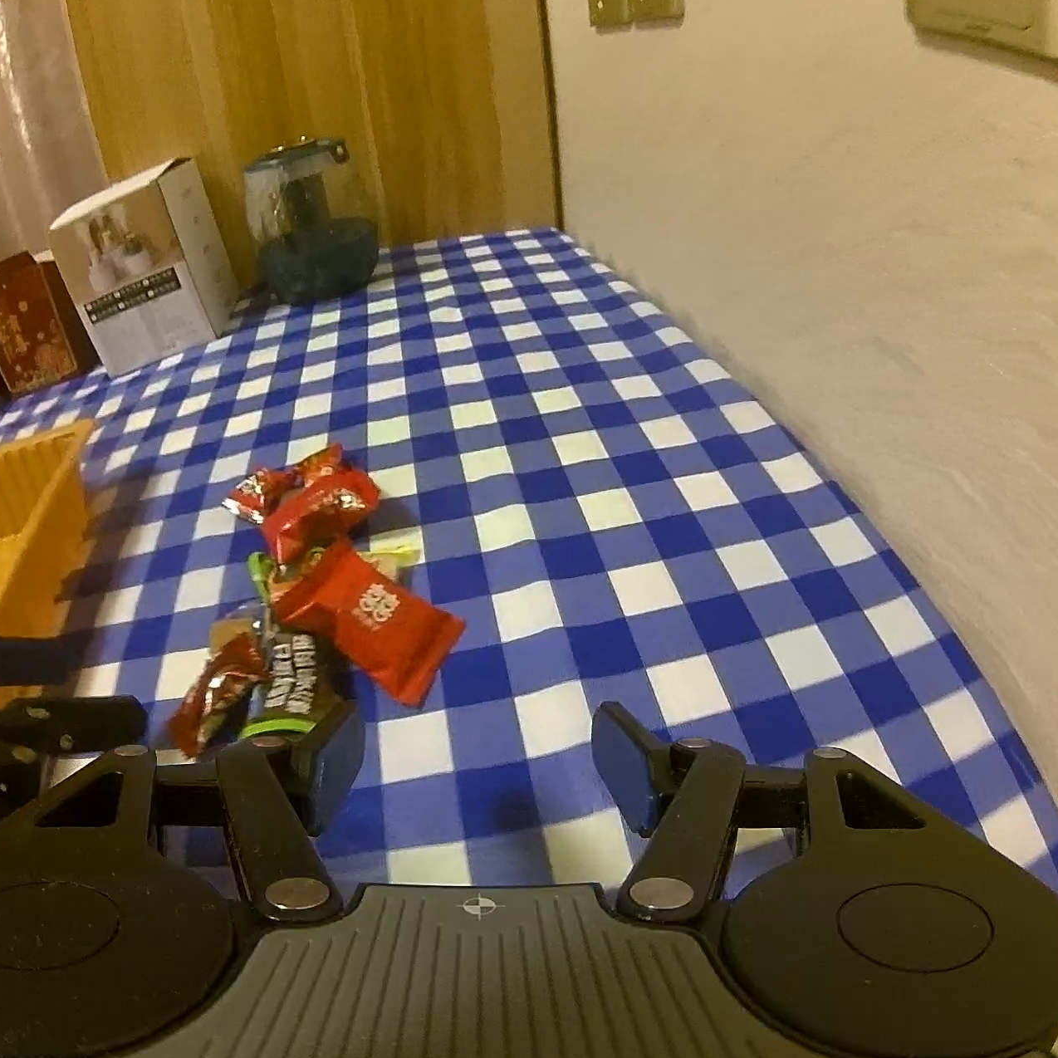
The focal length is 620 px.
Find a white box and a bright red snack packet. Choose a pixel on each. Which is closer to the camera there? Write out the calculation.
White box: at (140, 255), depth: about 47.6 cm
Bright red snack packet: at (399, 637), depth: about 25.1 cm
Depths: 25.1 < 47.6
Answer: bright red snack packet
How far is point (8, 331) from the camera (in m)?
0.512
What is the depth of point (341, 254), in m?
0.548
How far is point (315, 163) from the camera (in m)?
0.481
